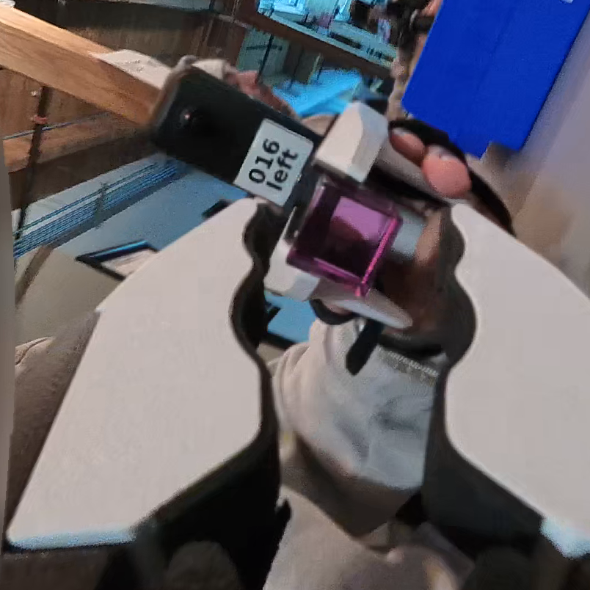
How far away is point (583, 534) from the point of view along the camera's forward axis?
0.064 m

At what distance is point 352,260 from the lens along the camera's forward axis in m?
0.161

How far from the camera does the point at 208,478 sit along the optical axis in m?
0.072

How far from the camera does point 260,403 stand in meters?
0.081

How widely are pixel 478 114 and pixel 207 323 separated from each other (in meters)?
0.405

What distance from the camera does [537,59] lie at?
0.415 meters

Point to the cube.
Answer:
[341, 235]

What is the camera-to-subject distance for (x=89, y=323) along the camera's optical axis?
9.6 centimetres

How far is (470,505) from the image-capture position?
0.072m

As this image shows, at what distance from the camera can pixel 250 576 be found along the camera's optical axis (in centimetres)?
32.2

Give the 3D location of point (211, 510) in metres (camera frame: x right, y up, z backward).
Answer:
(-0.009, -0.024, -0.072)

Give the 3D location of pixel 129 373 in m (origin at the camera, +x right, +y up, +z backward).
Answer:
(-0.023, -0.010, -0.087)
